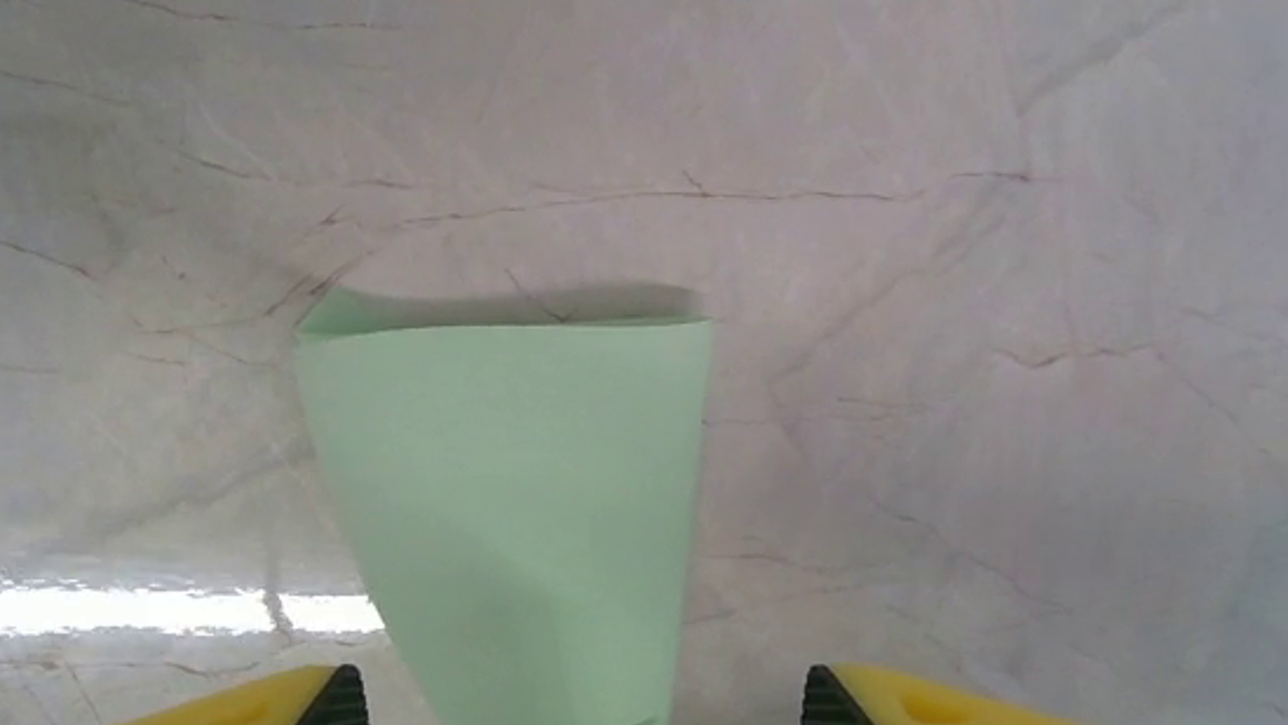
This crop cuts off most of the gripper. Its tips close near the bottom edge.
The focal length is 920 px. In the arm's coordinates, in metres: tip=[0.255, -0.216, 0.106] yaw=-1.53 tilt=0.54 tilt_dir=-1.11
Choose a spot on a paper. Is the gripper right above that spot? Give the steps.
Paper: at (512, 465)
Where the gripper would land: (347, 454)
Offset right in the picture ~ 0.033 m
Offset up in the picture ~ -0.007 m
Picture right, in the arm's axes = (cos(yaw), sin(yaw)) = (cos(-1.53), sin(-1.53)) = (0.041, -0.999)
Picture up, in the arm's axes = (-sin(yaw), cos(yaw)) = (0.999, 0.041)
Move = offset right * picture right + offset up * picture up = 0.033 * (0.041, -0.999) + (-0.007) * (0.999, 0.041) = (-0.006, -0.033) m
Target = tip + move = (0.255, -0.216) + (-0.006, -0.033) = (0.249, -0.249) m
Length of the move = sqrt((-0.006)**2 + (-0.033)**2) = 0.034 m
Lined up (within 0.02 m)? 0.034 >= 0.02, so no
